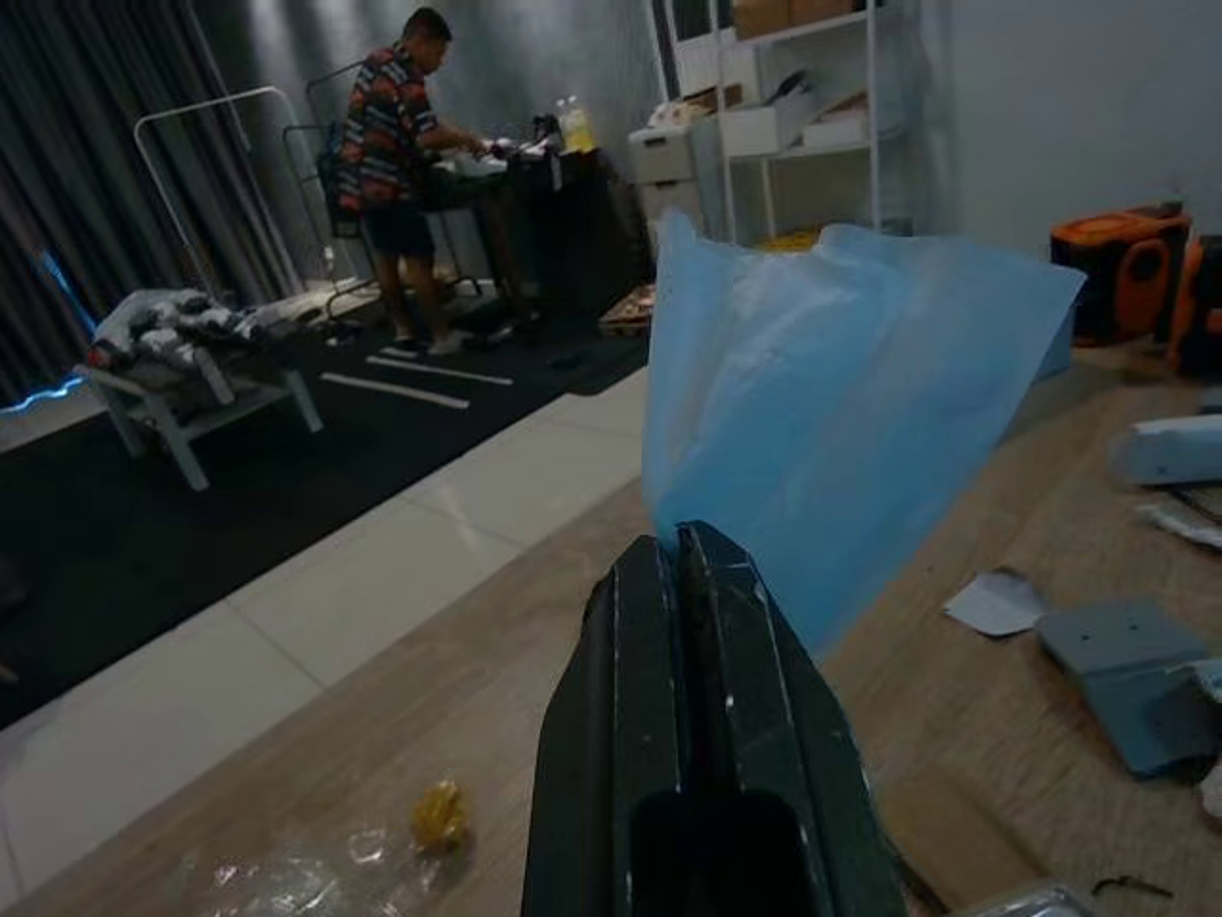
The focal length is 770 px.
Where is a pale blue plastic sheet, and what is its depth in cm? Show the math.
Pixel: (837, 386)
Opposite edges: (648, 418), (986, 458)
Size in the image = sqrt((986 - 648)^2 + (458 - 418)^2) = 340 px
True size: about 5.4 cm
Depth = focal length * true size / size in the image = 770 * 5.4 / 340 = 12.2 cm
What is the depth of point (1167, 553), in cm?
37.4
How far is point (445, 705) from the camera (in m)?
0.393
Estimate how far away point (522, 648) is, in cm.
41.9
